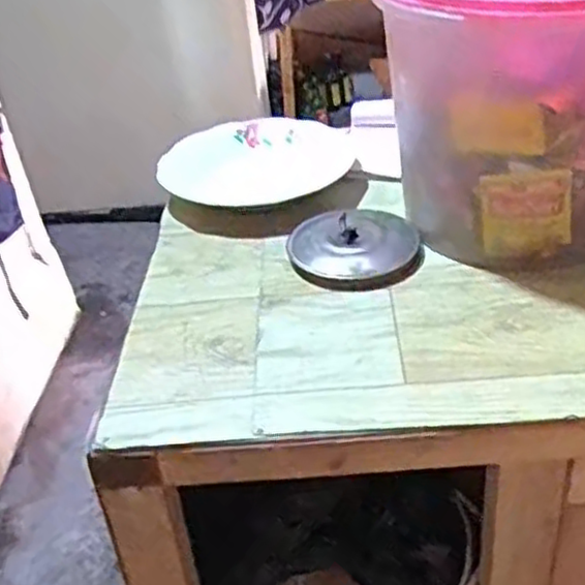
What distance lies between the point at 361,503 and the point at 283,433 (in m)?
0.170

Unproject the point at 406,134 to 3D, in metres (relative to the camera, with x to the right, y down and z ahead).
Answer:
(0.105, -0.145, 0.696)

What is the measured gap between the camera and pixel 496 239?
66.2cm

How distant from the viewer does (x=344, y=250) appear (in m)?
0.695

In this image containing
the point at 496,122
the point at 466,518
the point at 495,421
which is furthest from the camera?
the point at 466,518

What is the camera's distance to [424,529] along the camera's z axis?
2.269 feet

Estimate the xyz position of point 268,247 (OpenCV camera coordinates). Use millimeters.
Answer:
(-23, -43, 735)

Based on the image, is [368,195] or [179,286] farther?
[368,195]

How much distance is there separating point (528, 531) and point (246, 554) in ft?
0.754

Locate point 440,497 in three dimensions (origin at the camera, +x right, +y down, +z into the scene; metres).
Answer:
(0.133, 0.183, 0.685)

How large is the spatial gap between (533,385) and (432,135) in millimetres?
243

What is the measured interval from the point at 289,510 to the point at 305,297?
0.177 metres

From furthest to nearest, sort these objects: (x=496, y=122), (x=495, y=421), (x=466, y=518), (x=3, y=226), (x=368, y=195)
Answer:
(x=3, y=226)
(x=368, y=195)
(x=466, y=518)
(x=496, y=122)
(x=495, y=421)

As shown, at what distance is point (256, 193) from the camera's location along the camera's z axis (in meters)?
0.870

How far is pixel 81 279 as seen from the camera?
9.287ft

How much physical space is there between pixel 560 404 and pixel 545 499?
90 mm

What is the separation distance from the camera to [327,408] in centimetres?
54.9

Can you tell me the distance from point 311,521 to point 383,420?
0.171 metres

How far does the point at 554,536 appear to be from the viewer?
594 millimetres

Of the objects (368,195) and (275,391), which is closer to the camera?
(275,391)

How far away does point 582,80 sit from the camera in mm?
571

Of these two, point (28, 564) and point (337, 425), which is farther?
point (28, 564)

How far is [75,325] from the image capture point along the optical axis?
2.291 m
